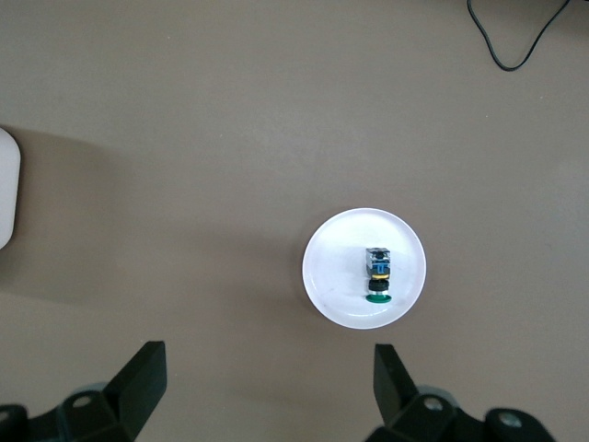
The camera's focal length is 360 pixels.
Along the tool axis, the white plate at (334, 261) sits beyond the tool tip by 38 centimeters.
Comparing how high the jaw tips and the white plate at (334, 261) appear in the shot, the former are lower.
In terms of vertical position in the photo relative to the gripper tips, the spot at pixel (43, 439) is further down.
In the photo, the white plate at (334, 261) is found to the right of the gripper.
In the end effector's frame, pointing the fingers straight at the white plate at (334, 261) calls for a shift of 7 centimeters right and 4 centimeters down.
